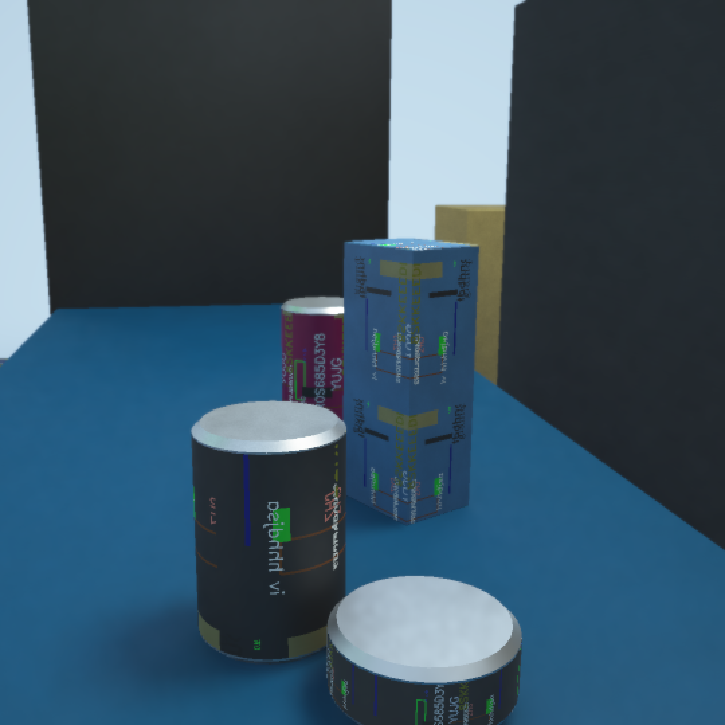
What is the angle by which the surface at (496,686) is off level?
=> 90°
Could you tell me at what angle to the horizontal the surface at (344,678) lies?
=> 90°
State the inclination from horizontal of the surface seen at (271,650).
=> 90°
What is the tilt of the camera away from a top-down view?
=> 77°
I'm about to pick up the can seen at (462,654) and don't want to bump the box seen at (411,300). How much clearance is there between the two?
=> 13.3 cm
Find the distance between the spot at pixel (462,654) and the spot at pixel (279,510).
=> 9.8 cm
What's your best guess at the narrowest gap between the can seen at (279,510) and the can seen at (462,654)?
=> 0.8 cm
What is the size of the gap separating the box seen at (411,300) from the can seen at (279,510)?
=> 11.0 cm
